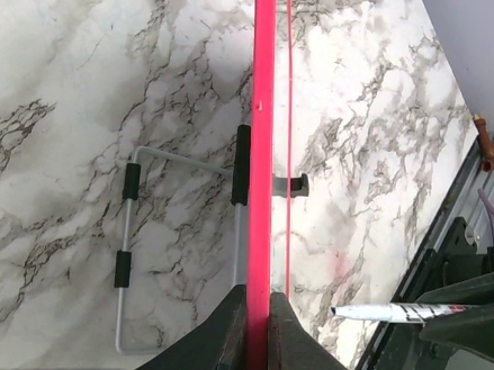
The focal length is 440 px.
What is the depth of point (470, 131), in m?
0.719
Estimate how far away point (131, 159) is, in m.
0.329
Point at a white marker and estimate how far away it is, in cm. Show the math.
Location: (401, 314)
Opposite edges: (332, 311), (450, 314)
Apparent span = sqrt((450 - 332)**2 + (314 - 311)**2) = 118 px
Physical span ~ 6.1 cm
Depth = focal length * physical span / apparent span = 440 * 6.1 / 118 = 22.7 cm
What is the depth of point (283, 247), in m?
0.423
